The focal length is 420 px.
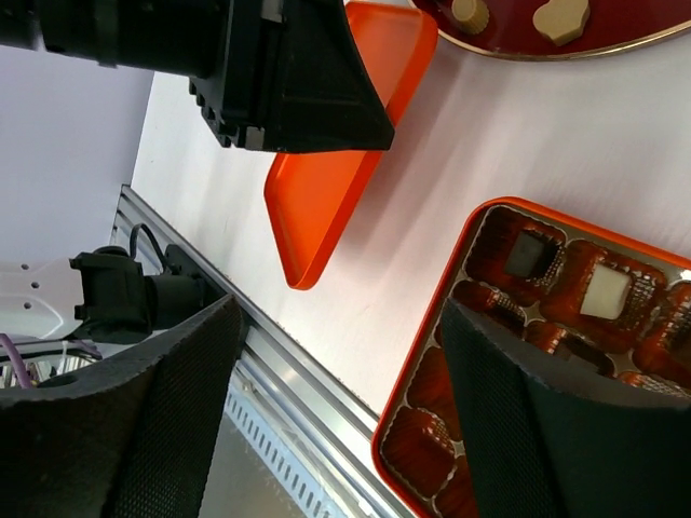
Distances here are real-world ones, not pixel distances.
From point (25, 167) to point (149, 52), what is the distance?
1.972 feet

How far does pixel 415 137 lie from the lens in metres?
0.32

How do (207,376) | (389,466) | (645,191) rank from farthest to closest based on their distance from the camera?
(389,466), (645,191), (207,376)

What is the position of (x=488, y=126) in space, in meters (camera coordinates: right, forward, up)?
(0.093, 0.277, 0.087)

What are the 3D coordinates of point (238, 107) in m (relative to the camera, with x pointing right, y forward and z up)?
(-0.039, 0.152, 0.055)

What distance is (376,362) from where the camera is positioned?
33.3cm

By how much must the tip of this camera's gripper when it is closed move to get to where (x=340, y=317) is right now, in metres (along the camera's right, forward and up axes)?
(-0.003, 0.211, -0.032)

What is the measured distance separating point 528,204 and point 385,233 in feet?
0.46

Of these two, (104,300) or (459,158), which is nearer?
(459,158)

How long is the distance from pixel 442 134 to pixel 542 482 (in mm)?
264

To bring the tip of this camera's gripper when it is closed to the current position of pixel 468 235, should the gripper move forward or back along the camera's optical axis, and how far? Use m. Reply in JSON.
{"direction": "forward", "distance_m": 0.077}

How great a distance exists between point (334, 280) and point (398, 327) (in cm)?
7.6

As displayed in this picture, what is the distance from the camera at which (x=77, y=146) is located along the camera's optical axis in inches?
24.77

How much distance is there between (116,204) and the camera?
0.70m

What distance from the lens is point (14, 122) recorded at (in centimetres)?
56.8

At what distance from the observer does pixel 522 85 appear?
0.862ft

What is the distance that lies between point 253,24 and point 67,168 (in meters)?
0.63

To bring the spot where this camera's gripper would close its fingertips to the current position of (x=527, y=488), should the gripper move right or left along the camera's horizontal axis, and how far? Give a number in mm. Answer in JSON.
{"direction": "right", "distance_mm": 35}

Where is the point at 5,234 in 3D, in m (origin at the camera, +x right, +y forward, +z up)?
(-0.503, 0.617, 0.035)

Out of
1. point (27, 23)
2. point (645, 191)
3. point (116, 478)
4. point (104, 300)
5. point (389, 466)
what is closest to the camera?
point (116, 478)

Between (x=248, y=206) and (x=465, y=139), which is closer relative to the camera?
(x=465, y=139)

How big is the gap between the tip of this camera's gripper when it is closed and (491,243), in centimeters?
12.0

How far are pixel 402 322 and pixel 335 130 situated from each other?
167mm

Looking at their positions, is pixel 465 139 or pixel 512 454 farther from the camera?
pixel 465 139

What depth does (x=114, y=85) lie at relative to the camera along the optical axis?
2.056 ft

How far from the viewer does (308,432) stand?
15.04 inches

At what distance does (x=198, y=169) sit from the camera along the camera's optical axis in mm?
532
